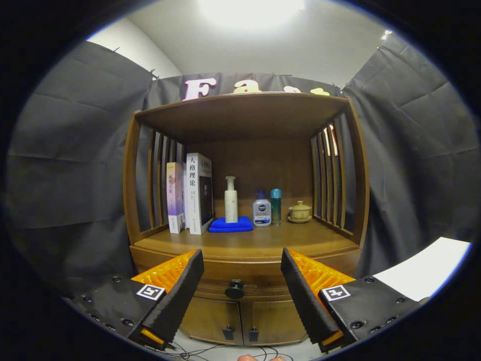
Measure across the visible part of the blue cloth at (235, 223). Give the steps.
True size ≈ 12.5 cm
Opposite edges: (210, 225), (252, 223)
Apparent size = sqrt((252 - 210)^2 + (225 - 223)^2) = 42 px
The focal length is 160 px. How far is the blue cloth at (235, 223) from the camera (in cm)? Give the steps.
Depth = focal length * true size / apparent size = 160 * 12.5 / 42 = 47.6 cm
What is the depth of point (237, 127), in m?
0.493
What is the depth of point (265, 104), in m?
0.333
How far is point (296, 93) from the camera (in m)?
0.285
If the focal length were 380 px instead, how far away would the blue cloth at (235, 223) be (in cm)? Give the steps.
Depth = focal length * true size / apparent size = 380 * 12.5 / 42 = 113.1 cm
